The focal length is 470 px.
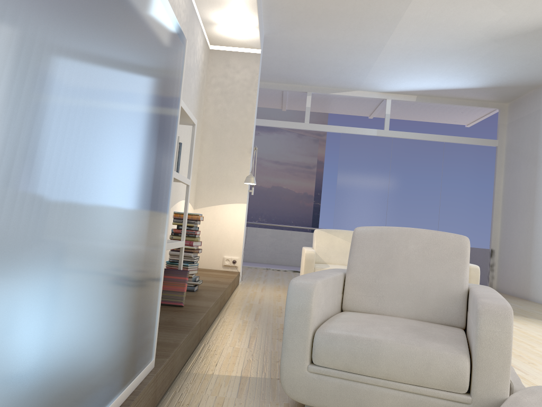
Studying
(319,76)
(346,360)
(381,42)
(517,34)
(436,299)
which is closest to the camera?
(346,360)

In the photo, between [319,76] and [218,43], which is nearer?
[218,43]

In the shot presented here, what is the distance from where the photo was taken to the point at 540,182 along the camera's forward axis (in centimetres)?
764

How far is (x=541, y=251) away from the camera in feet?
24.4

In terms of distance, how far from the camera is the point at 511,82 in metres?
7.89

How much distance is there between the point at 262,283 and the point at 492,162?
5.30 metres

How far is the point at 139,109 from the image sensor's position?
4.78ft

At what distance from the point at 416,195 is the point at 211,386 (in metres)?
7.45

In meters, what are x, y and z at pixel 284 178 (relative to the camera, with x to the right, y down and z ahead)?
(0.44, -0.80, 15.23)

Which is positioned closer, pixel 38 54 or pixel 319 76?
pixel 38 54

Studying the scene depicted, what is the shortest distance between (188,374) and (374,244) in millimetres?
1210

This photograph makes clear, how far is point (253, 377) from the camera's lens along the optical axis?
2460 mm

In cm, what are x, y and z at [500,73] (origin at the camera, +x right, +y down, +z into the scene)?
(369, -207, 753)

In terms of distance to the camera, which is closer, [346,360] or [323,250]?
[346,360]

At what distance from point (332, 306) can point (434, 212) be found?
23.5ft

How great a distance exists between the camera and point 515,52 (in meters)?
6.67

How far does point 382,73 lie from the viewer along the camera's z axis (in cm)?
802

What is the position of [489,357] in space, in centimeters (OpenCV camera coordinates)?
(83, 59, 179)

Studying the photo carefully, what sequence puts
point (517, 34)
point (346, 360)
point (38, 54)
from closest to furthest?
point (38, 54) < point (346, 360) < point (517, 34)

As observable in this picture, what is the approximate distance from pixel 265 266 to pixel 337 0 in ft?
16.9

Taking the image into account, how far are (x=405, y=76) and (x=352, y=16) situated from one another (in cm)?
239

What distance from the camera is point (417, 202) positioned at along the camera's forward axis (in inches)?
353

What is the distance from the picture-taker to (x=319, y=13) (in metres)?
6.02
